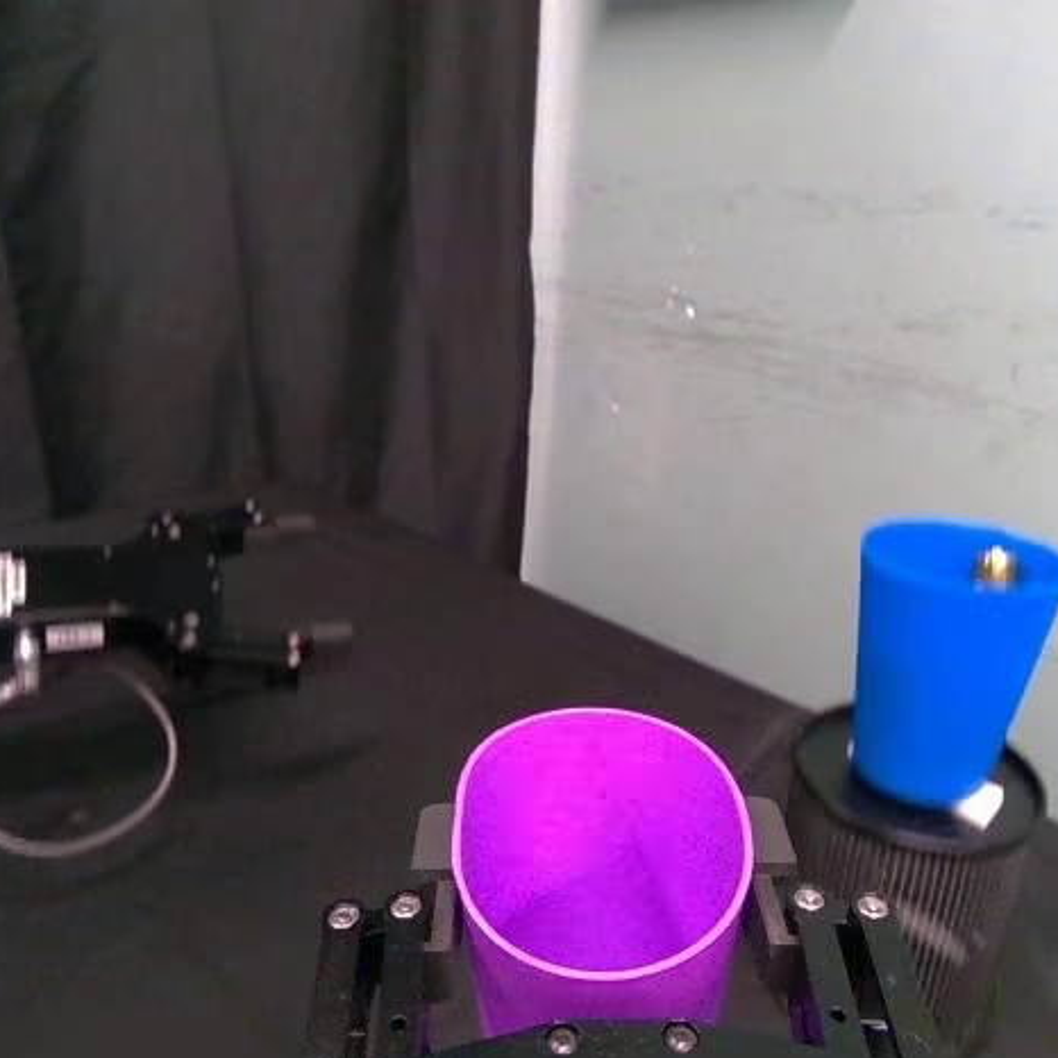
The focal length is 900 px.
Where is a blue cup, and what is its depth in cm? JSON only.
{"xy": [950, 645], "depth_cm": 26.5}
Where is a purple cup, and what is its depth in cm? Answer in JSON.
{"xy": [602, 823], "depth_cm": 17.1}
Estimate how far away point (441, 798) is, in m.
0.446
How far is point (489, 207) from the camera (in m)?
0.912
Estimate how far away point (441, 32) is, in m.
0.839
